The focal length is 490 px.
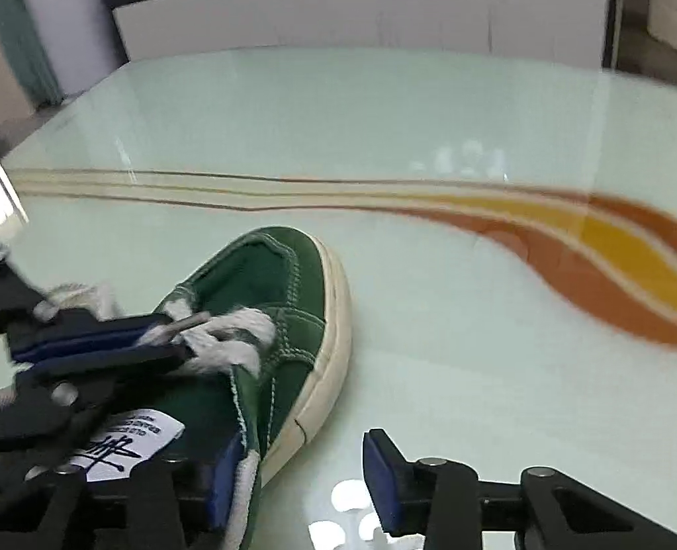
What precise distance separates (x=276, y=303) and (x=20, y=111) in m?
2.611

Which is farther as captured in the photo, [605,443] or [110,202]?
[110,202]

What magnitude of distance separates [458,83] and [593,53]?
143.1 cm

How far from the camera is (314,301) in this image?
215mm

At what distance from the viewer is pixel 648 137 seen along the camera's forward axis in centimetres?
40.1

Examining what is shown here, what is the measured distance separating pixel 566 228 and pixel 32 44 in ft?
8.341

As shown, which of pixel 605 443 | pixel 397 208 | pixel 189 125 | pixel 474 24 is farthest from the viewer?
pixel 474 24

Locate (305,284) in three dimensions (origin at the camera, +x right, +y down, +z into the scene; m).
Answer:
(-0.015, 0.004, 0.221)

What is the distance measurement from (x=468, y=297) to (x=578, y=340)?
0.065 meters

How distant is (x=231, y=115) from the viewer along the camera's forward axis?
0.482m

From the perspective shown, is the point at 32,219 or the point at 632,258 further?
the point at 32,219

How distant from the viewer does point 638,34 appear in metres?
2.233

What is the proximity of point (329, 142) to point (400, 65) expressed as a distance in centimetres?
21.3

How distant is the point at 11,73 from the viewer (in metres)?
1.924

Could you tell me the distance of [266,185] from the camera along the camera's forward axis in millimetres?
375

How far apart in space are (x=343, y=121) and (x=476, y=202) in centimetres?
17.2

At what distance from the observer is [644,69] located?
1863mm

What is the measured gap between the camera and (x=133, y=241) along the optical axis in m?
0.343

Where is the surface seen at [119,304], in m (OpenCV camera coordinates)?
(-0.138, 0.017, 0.292)

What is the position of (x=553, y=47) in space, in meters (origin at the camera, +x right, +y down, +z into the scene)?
(0.786, -0.841, 1.550)

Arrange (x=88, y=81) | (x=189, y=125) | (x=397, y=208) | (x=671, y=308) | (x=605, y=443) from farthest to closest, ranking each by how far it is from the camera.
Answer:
(x=88, y=81) → (x=189, y=125) → (x=397, y=208) → (x=671, y=308) → (x=605, y=443)

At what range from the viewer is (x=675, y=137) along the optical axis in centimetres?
40.5

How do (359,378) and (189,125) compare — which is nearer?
(359,378)
